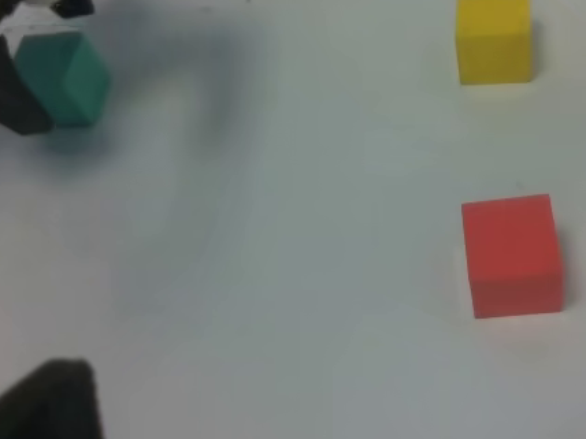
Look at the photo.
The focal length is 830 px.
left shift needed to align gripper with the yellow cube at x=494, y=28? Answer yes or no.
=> No
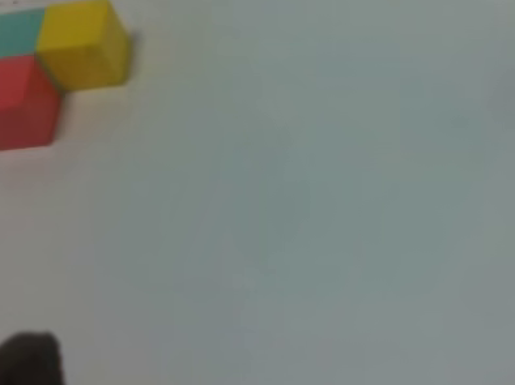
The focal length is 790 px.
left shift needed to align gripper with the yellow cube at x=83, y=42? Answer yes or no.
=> Yes
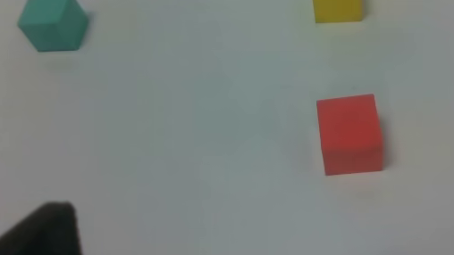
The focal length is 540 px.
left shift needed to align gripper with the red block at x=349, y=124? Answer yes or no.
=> No
